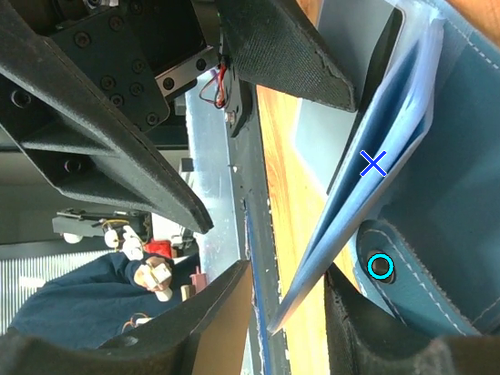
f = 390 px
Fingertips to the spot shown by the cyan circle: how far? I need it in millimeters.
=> roughly 53 mm
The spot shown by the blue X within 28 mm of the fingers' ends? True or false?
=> false
